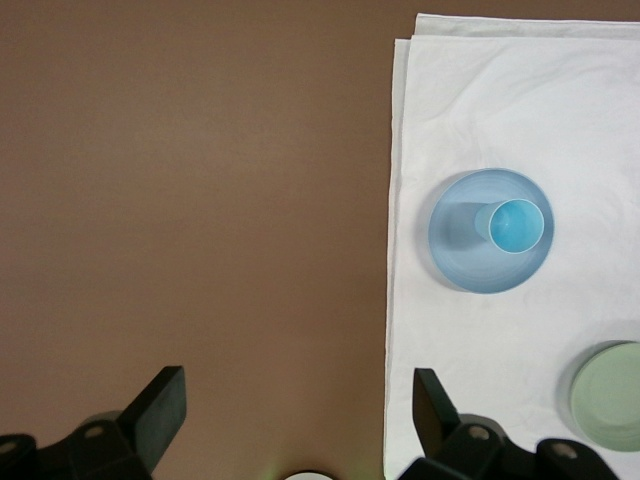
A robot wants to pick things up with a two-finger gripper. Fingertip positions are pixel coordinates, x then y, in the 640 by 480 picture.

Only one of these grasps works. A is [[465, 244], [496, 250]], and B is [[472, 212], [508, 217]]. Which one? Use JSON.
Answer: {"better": "B", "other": "slips"}

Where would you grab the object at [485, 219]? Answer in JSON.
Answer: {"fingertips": [[471, 220], [504, 222]]}

